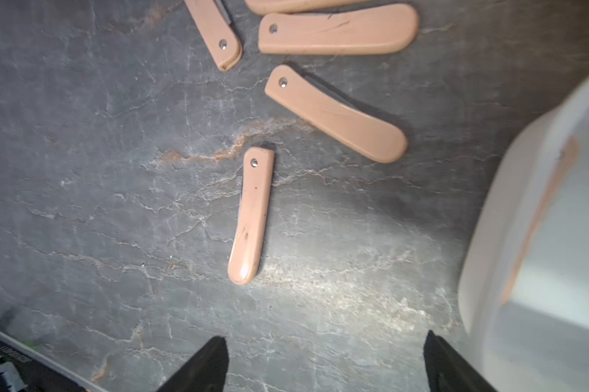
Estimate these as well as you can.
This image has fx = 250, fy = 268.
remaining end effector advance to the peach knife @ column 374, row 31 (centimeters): 11
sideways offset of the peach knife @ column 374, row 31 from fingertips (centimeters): right 3
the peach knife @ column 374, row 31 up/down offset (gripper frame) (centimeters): up 11
